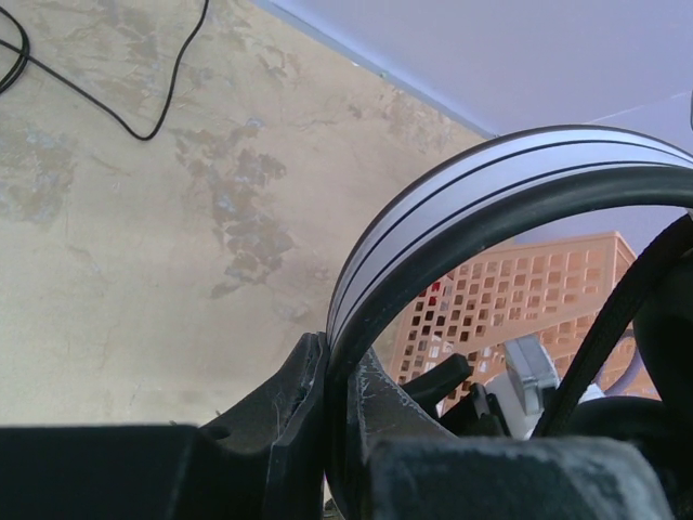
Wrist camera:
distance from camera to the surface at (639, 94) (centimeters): 72
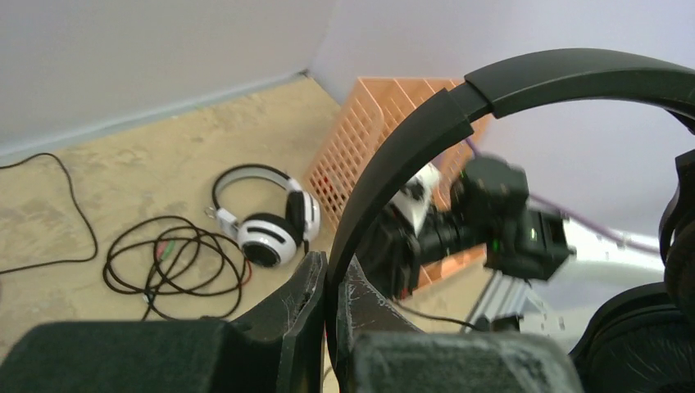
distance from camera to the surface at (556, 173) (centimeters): 73
